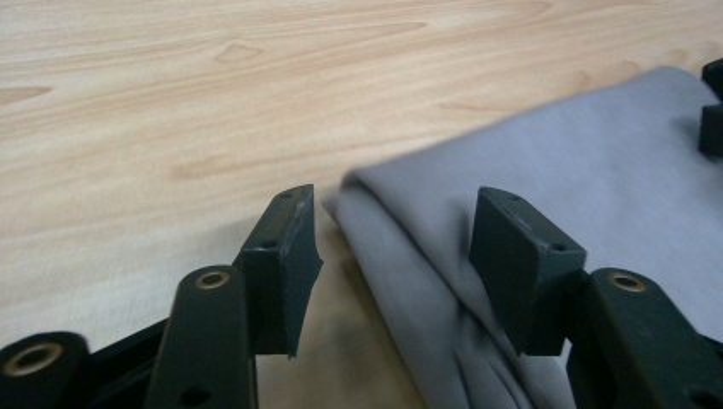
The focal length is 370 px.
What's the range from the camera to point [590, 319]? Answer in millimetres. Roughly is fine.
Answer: Around 65 mm
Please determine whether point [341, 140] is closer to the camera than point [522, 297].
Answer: Nope
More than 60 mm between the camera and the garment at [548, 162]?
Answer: Yep
